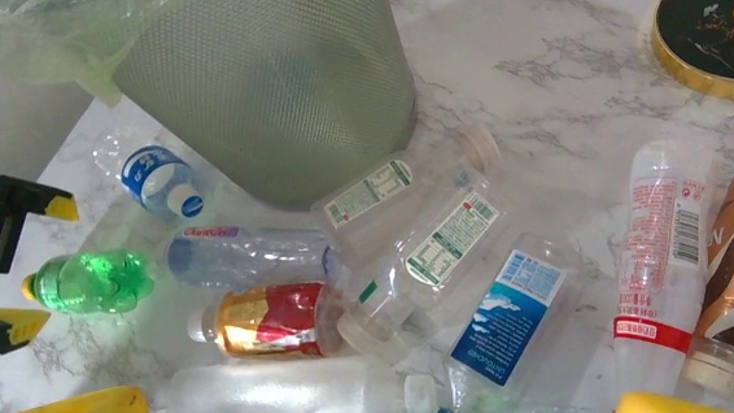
<question>With pixel x increasing to the right, is the image centre's x minus the blue-capped bottle @ (158,179)'s x-coordinate negative or positive?</question>
<answer>Positive.</answer>
<question>If the arm reached for the image centre instead of the blue-capped bottle @ (158,179), which way would it need to shift to reach the blue-capped bottle @ (158,179), left or right?</question>
<answer>Left.</answer>
